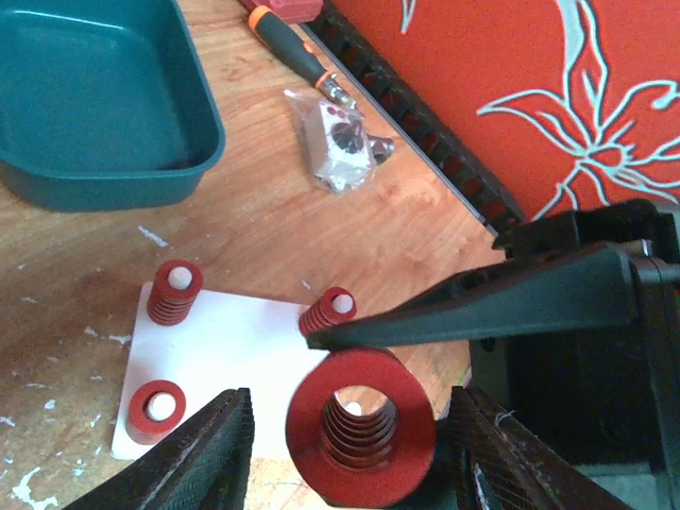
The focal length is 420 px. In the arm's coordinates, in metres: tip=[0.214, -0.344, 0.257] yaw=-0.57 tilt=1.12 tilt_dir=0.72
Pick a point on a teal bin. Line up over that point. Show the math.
Teal bin: at (112, 124)
Spot straight below the gripper: (350, 405)
Gap right in the image ≈ -0.121 m
Gap up in the image ≈ 0.282 m
Image right, in the arm's axes = (cos(yaw), sin(yaw)) = (cos(-0.57), sin(-0.57)) = (0.842, -0.540)
Image up, in the arm's axes = (-sin(yaw), cos(yaw)) = (0.540, 0.842)
Move = gap right × image right + gap up × image up = -0.121 × (0.842, -0.540) + 0.282 × (0.540, 0.842) = (0.050, 0.303) m
Goal = tip + move = (0.214, -0.344) + (0.050, 0.303) = (0.264, -0.041) m
Length of the move = √(0.050² + 0.303²) = 0.307 m
Already lined up (within 0.02 m)? 0.307 ≥ 0.02, so no
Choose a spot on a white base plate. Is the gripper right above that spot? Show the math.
White base plate: at (235, 342)
Spot straight below the gripper: (350, 405)
Gap right in the image ≈ 0.020 m (measured parallel to the ground, though from here the point appears left of the landing spot)
Gap up in the image ≈ 0.102 m
Image right, in the arm's axes = (cos(yaw), sin(yaw)) = (cos(-0.57), sin(-0.57)) = (0.842, -0.540)
Image up, in the arm's axes = (-sin(yaw), cos(yaw)) = (0.540, 0.842)
Move = gap right × image right + gap up × image up = 0.020 × (0.842, -0.540) + 0.102 × (0.540, 0.842) = (0.072, 0.075) m
Goal = tip + move = (0.214, -0.344) + (0.072, 0.075) = (0.286, -0.269) m
Length of the move = √(0.072² + 0.075²) = 0.104 m
Lined up (within 0.02 m)? 0.104 ≥ 0.02, so no
